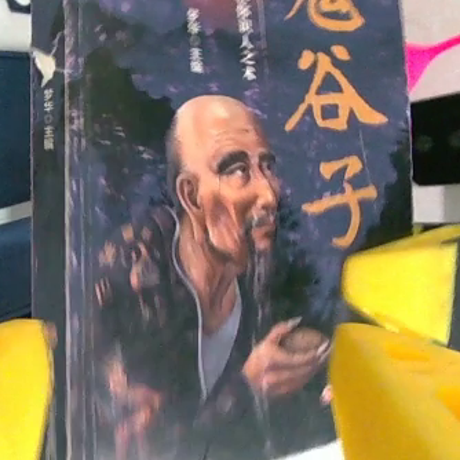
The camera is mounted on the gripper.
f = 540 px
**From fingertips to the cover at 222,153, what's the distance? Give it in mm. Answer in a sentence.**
The separation between the fingertips and the cover at 222,153 measures 81 mm.

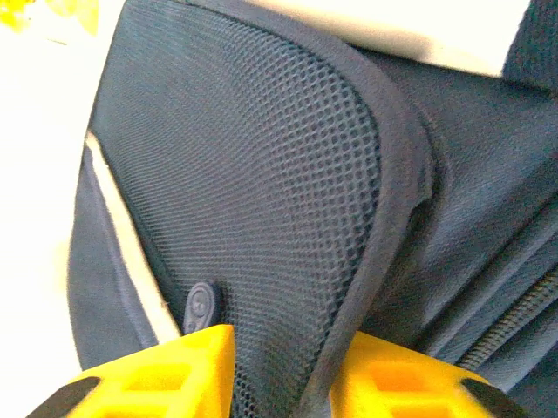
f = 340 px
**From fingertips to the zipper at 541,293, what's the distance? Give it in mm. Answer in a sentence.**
The separation between the fingertips and the zipper at 541,293 measures 72 mm.

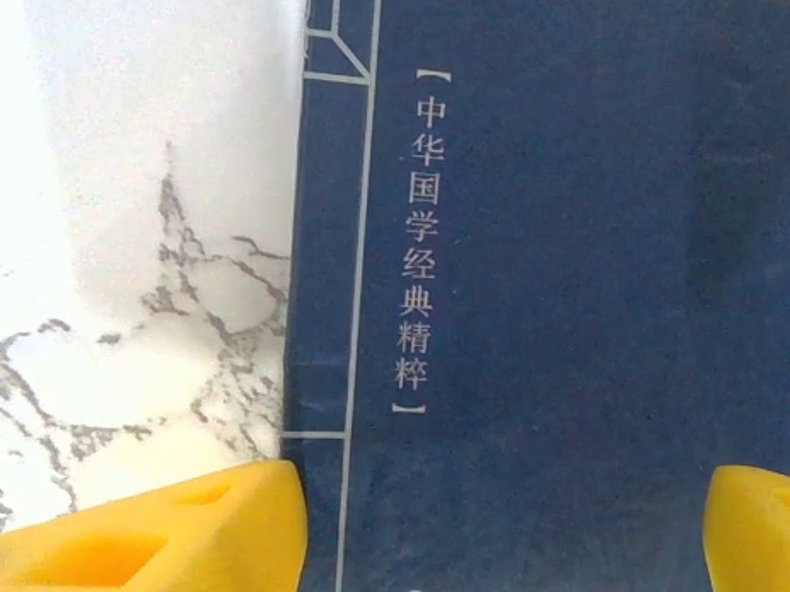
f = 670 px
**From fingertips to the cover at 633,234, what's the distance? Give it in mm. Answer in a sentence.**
The separation between the fingertips and the cover at 633,234 measures 41 mm.

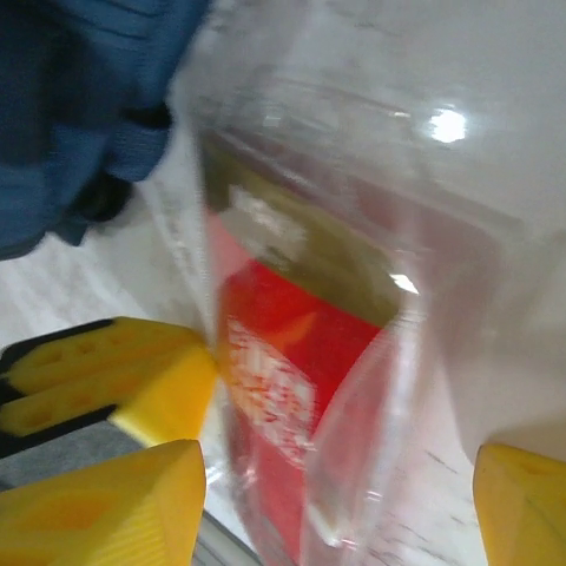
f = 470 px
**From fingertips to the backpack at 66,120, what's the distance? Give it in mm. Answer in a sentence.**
The separation between the fingertips and the backpack at 66,120 measures 95 mm.

